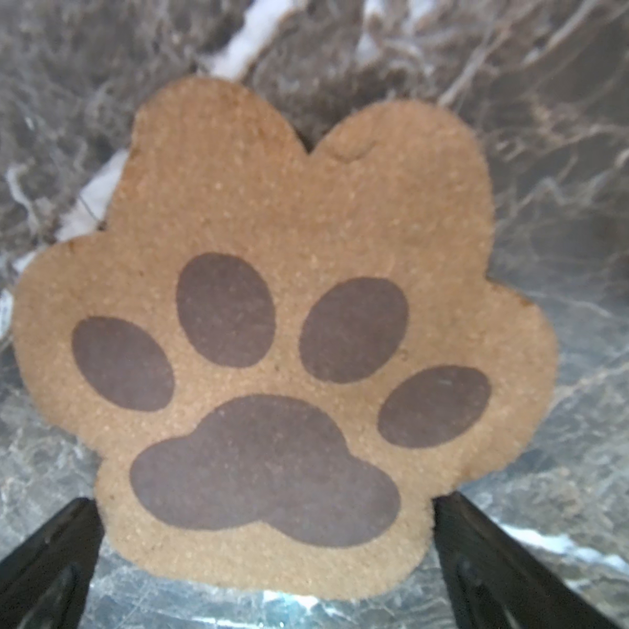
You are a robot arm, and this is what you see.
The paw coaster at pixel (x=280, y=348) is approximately 0.118 m in width.
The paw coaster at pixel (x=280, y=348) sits 0.076 m from the camera.
